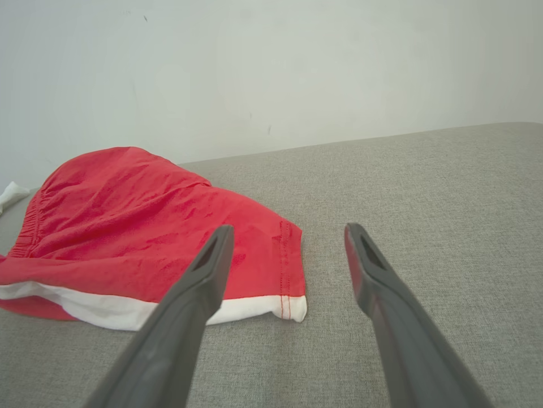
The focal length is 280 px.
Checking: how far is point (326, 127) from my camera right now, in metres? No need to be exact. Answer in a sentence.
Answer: From where the picture was taken, point (326, 127) is about 0.62 m away.
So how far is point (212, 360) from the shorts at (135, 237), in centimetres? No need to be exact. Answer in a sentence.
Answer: The segment joining point (212, 360) and the shorts at (135, 237) has a length of 17 cm.
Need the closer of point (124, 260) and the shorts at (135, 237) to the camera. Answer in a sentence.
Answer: Of point (124, 260) and the shorts at (135, 237), the camera is closer to point (124, 260).
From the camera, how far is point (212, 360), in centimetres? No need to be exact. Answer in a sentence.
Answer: Looking through the camera, point (212, 360) is about 18 cm away.
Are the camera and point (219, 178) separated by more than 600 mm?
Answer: no
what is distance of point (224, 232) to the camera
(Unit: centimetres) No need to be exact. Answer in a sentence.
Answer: The camera is separated from point (224, 232) by 11 cm.
